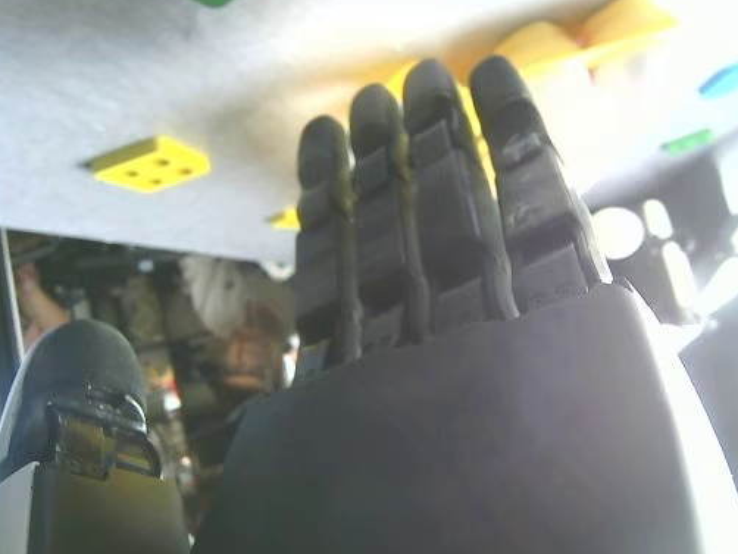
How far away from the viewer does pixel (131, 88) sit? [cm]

Approximately 17.5 cm.

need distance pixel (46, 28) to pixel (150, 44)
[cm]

The distance is about 3.1 cm.

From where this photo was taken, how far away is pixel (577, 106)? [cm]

Its depth is about 20.3 cm.

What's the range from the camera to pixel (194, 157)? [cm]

23.2 cm from the camera.

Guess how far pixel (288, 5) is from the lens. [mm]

It's 156 mm away.

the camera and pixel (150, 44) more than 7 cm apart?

Yes.

